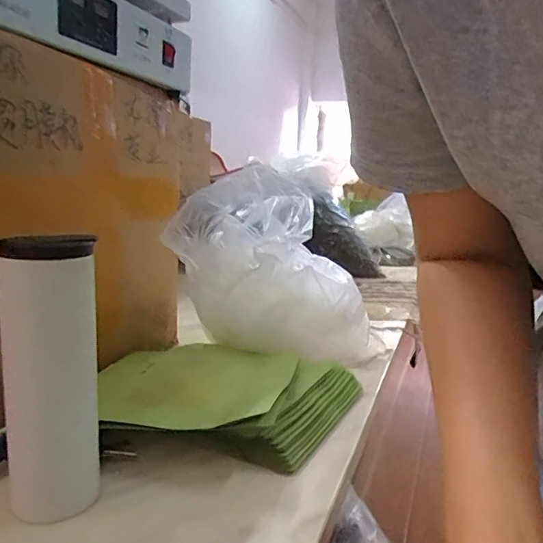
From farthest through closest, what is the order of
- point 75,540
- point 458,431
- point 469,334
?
1. point 75,540
2. point 469,334
3. point 458,431

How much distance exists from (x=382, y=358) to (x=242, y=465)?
35.7 cm

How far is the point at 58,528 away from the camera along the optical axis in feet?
1.238

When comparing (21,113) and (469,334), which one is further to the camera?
(21,113)

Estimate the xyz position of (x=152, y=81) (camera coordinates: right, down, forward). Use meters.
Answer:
(-0.164, -0.262, 0.668)

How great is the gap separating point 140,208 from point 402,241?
1253 mm

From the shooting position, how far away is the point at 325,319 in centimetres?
67.3

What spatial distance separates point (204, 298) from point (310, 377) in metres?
0.164

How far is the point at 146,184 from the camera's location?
0.683 meters

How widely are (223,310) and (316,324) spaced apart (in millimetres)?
133

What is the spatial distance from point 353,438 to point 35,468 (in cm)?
31.4

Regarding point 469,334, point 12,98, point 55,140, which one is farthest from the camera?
point 55,140

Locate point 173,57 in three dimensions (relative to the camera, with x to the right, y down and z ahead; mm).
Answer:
(-140, -305, 691)

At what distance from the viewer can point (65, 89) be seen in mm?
527

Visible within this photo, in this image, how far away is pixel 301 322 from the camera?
66.6 cm

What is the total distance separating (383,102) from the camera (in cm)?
27.9

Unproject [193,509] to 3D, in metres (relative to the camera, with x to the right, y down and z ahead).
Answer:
(-0.065, 0.198, 0.405)

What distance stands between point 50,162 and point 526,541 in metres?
0.514

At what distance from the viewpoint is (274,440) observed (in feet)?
1.517

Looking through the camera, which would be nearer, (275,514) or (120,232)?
(275,514)

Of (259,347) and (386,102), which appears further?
(259,347)

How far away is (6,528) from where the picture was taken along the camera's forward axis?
38.2cm

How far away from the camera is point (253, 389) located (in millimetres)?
532
